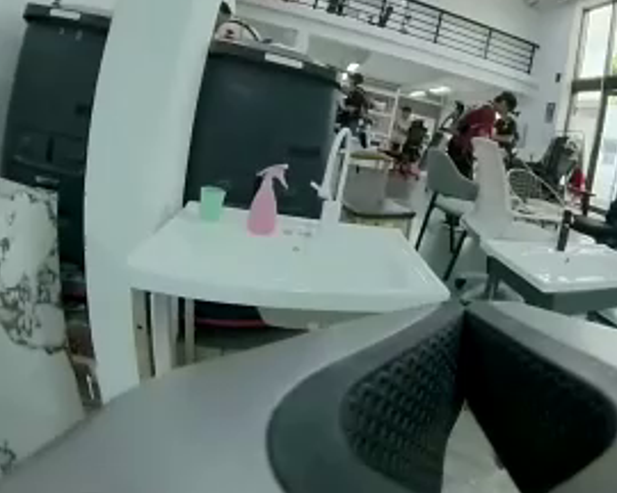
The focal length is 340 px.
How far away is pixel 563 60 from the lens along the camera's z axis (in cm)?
489.4

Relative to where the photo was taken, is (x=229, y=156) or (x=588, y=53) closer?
(x=229, y=156)

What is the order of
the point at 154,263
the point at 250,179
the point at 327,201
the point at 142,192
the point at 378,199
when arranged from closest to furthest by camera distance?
the point at 154,263 < the point at 142,192 < the point at 327,201 < the point at 250,179 < the point at 378,199

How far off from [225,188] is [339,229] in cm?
43.1

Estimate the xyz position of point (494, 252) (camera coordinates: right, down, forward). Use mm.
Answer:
(696, 53, 1222)

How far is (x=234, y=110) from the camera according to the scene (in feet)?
3.880

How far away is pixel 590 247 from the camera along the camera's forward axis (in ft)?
4.265

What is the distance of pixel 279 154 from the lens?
50.20 inches

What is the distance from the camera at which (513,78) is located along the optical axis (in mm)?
5842

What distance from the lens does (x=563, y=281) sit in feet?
3.101

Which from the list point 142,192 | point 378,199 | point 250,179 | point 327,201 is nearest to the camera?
point 142,192

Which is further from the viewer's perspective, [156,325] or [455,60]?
[455,60]

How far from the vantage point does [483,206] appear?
5.633 feet

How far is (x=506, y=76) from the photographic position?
584.4cm

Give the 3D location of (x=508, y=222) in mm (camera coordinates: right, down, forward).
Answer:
(881, -72, 1394)

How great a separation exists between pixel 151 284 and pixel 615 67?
23.635 ft

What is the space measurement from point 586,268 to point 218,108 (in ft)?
4.862

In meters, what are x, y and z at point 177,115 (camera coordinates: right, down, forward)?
(-0.384, -0.340, 0.972)

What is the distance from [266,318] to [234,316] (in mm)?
518

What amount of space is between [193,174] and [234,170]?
0.141 metres

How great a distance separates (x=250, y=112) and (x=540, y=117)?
6.992 metres

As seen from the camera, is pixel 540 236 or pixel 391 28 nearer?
pixel 540 236

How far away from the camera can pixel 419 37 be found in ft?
18.653
